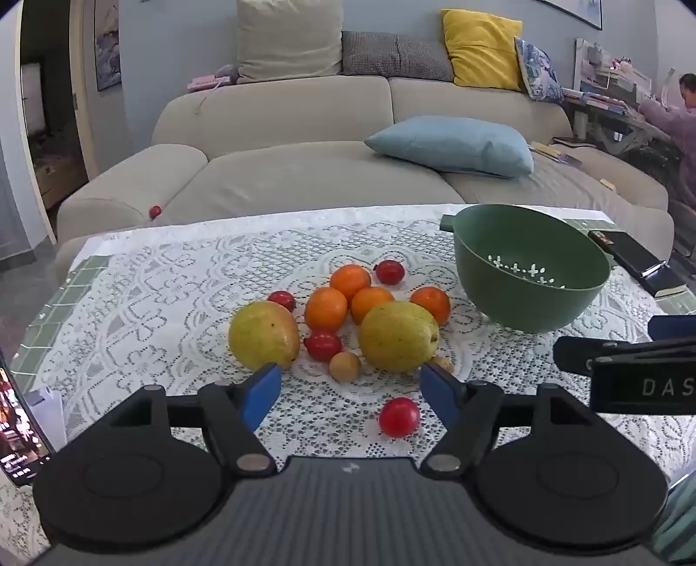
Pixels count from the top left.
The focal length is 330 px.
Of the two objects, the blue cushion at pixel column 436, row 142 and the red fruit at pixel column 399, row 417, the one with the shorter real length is the red fruit.
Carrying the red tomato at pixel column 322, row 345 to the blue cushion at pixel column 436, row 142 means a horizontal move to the right in the frame.
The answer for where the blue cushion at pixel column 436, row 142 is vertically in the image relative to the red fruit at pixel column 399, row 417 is up.
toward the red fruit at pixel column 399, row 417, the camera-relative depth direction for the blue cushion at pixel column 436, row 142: closer
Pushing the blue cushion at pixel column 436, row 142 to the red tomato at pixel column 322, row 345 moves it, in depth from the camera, closer
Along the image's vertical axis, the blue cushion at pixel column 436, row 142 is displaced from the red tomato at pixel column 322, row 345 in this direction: up.
